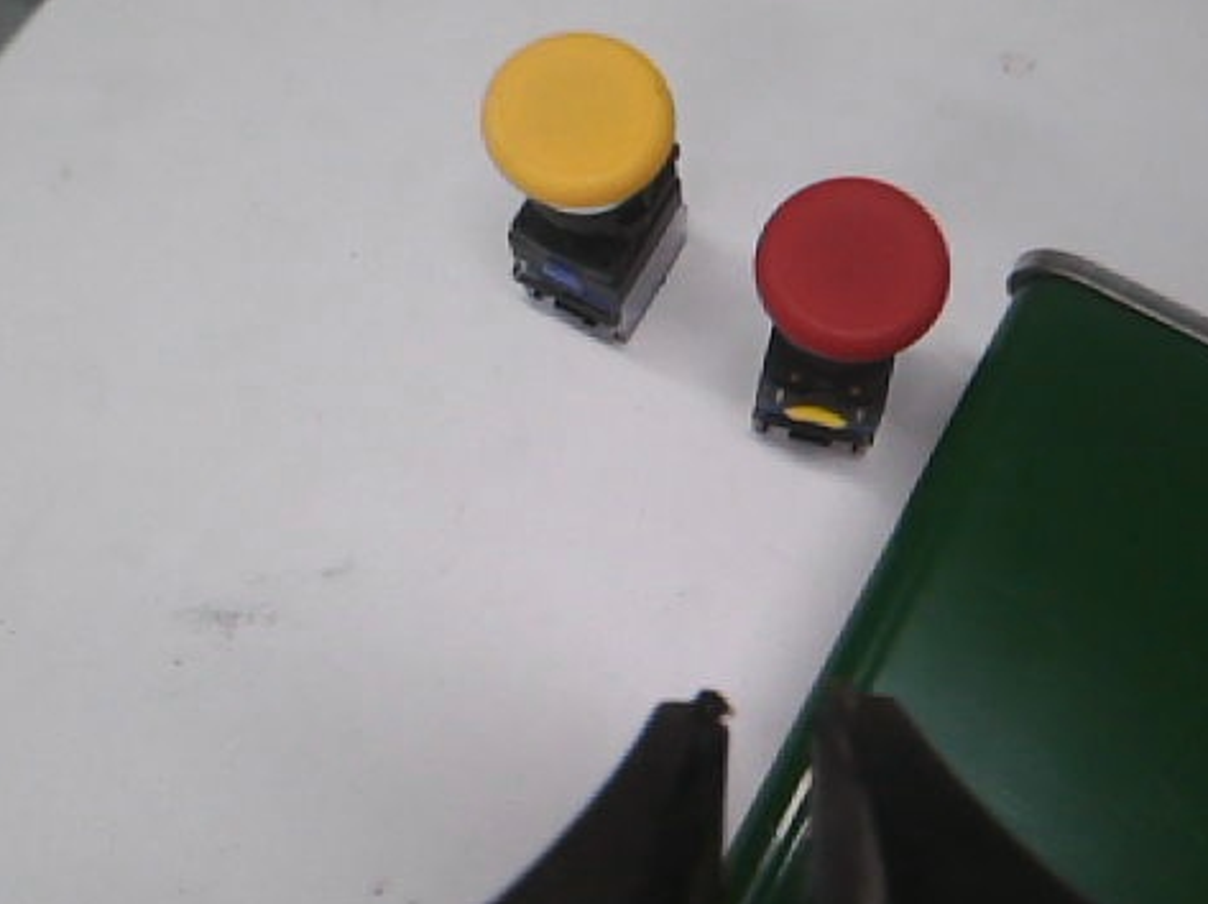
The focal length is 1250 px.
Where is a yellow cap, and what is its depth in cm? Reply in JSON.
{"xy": [581, 108], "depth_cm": 25.1}
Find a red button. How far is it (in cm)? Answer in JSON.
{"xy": [854, 269], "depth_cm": 24.4}
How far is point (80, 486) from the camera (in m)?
0.30
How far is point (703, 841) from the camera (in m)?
0.11
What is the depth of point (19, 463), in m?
0.30
